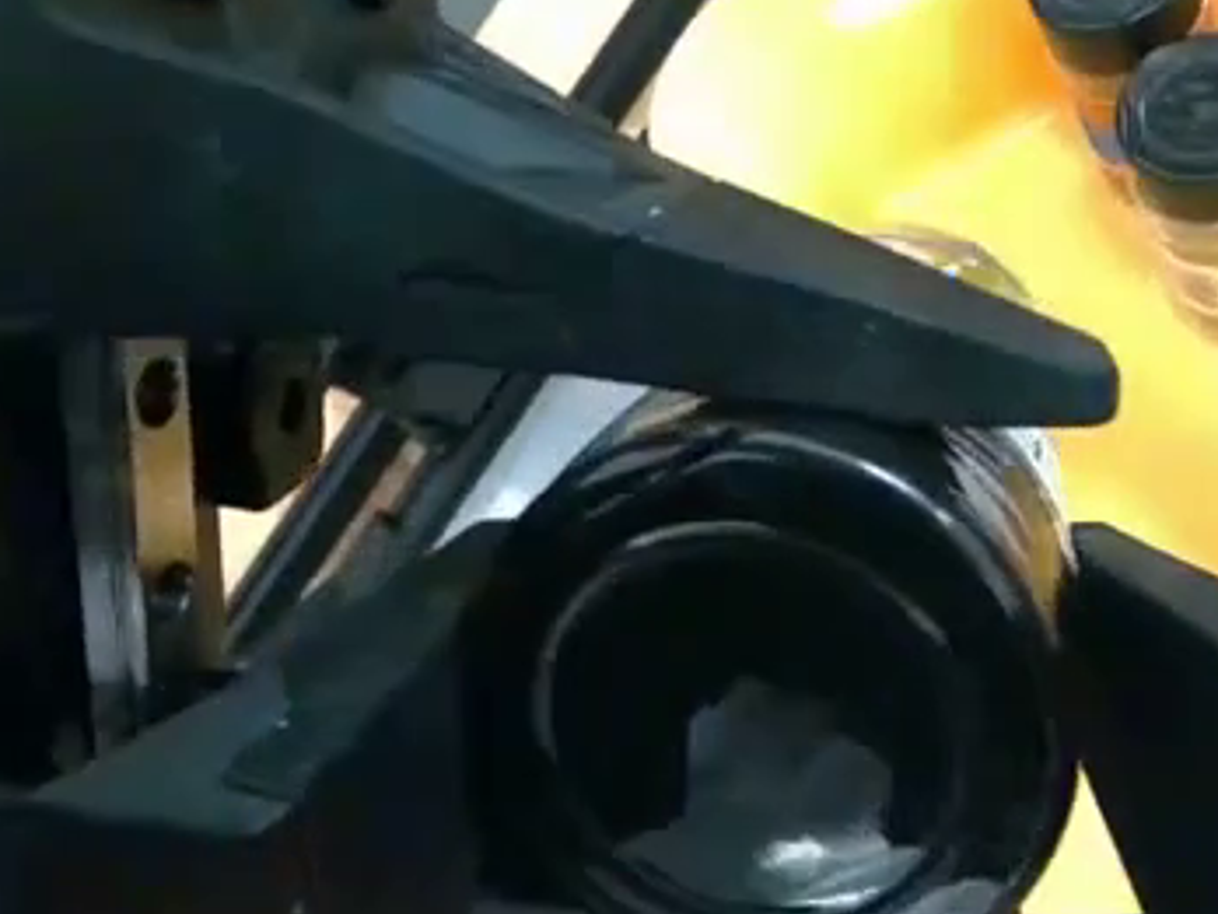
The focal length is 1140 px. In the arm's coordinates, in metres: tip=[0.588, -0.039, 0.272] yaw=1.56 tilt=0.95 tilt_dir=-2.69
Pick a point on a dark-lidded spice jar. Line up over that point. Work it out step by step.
Dark-lidded spice jar: pixel (757, 660)
Going straight down, the gripper lands at: (799, 562)
Error right in the picture: about 0.008 m (measured in the arm's xy plane; from this camera angle, the point appears left of the landing spot)
Error up in the picture: about -0.014 m
Picture right, in the arm's axes = (cos(yaw), sin(yaw)) = (cos(1.56), sin(1.56)) = (0.011, 1.000)
Picture up, in the arm's axes = (-sin(yaw), cos(yaw)) = (-1.000, 0.011)
Move = error right * picture right + error up * picture up = 0.008 * (0.011, 1.000) + (-0.014) * (-1.000, 0.011) = (0.014, 0.008) m
Goal = tip + move = (0.588, -0.039) + (0.014, 0.008) = (0.602, -0.031) m
Length of the move = sqrt(0.014^2 + 0.008^2) = 0.016 m
Lined up before the move (within 0.02 m)? 0.016 < 0.02, so yes
